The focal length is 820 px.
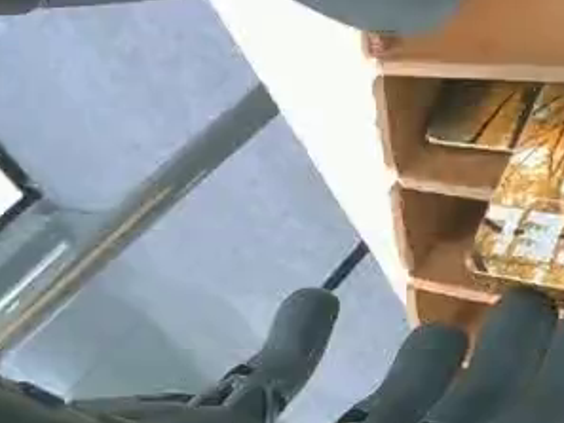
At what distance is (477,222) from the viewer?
20.1 cm

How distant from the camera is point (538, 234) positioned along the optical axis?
6.18 inches

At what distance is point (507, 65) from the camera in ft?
0.517

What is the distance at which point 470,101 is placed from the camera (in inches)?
7.62

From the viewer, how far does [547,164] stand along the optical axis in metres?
0.164

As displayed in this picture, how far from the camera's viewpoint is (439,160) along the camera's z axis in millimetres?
189

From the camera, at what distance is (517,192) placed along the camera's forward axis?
16.5 centimetres
